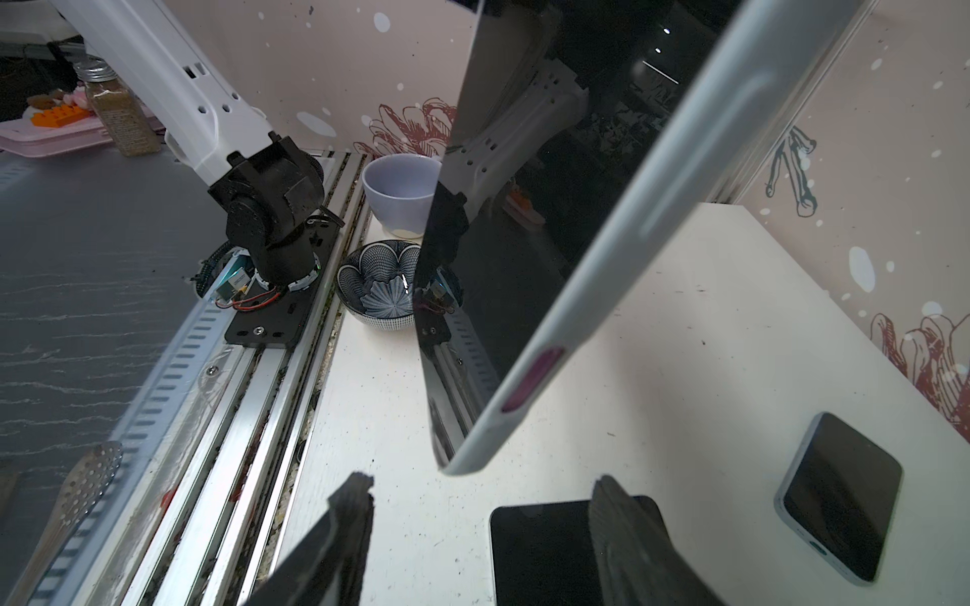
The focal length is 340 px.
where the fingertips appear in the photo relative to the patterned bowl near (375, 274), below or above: Below
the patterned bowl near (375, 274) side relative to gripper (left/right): Left
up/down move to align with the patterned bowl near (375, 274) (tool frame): 7.1 centimeters down
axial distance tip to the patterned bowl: 31.1 centimeters
